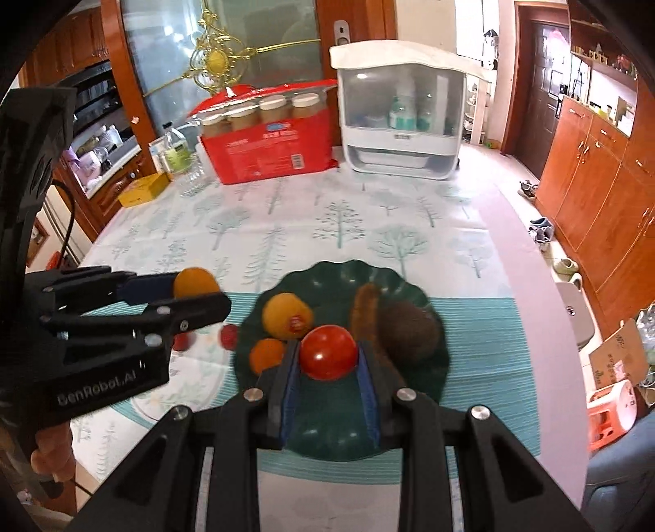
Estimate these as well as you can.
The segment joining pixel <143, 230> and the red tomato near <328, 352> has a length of 25.4in.
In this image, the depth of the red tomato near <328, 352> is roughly 4.2in.
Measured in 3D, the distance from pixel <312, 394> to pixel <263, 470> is 4.2in.
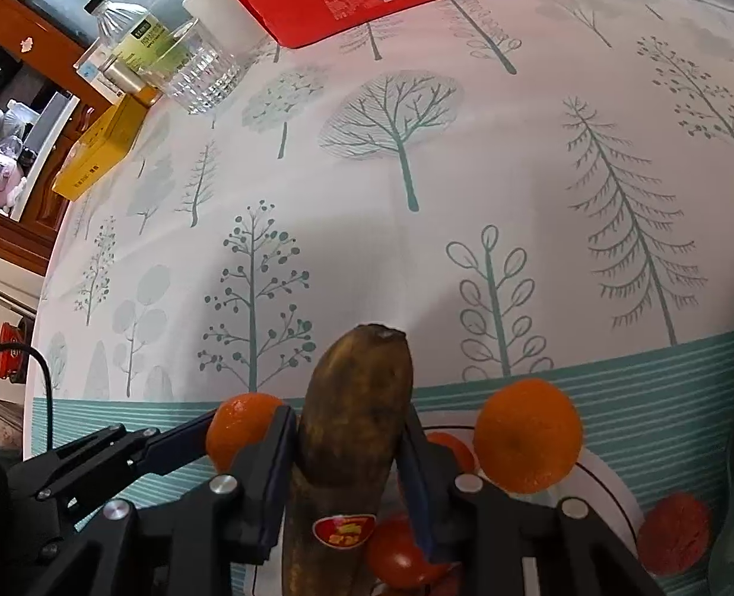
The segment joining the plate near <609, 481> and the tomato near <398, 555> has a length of 3.5in.
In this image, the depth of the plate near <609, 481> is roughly 4.3in.
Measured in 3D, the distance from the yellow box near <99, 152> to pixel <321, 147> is 14.6in.
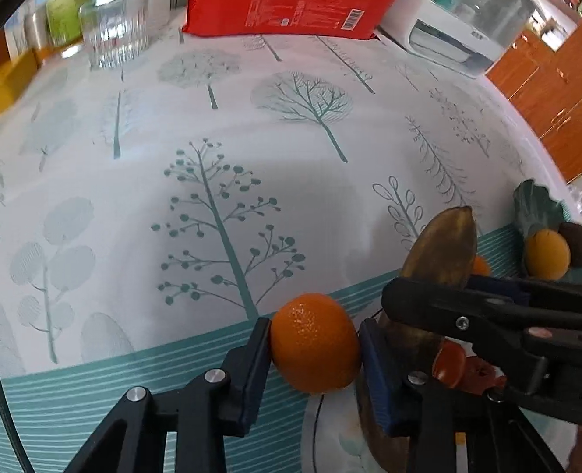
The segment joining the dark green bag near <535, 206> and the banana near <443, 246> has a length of 11.1in.
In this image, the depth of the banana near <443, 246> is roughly 4.0in.
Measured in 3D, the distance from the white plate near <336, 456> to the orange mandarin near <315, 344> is 3.2in.
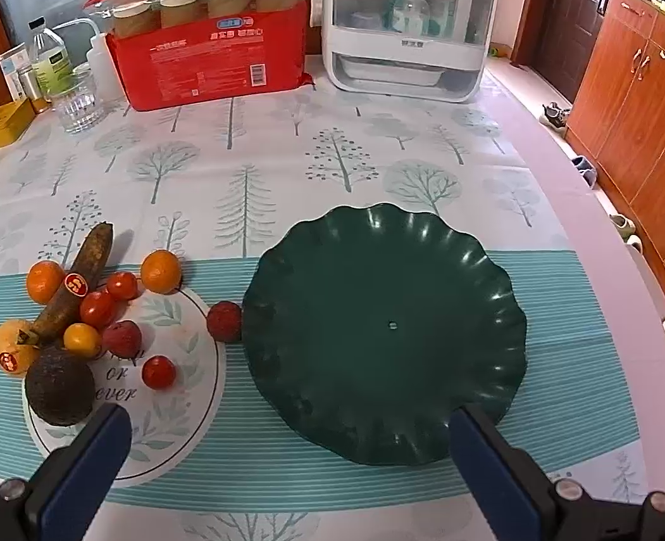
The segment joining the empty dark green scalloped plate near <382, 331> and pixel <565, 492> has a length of 10.1in.
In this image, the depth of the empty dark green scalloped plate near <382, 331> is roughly 12.7in.
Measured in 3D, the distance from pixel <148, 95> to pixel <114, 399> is 18.4in.
